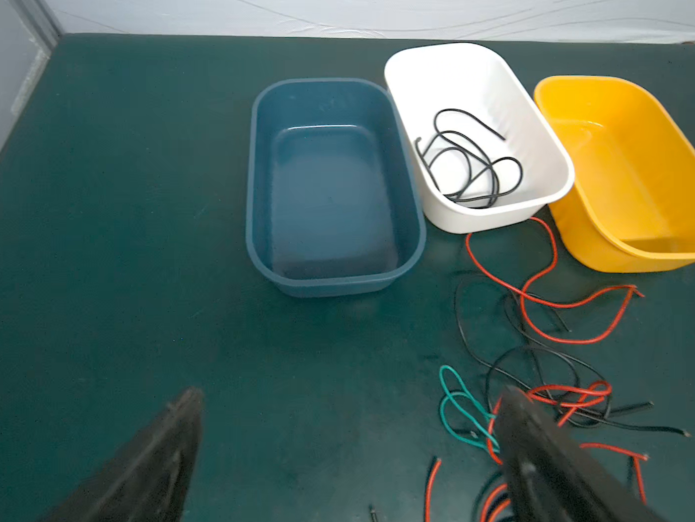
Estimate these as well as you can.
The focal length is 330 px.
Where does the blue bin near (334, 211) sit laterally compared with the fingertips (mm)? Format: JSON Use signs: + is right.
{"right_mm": -8}
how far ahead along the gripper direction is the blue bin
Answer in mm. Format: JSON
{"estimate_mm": 287}
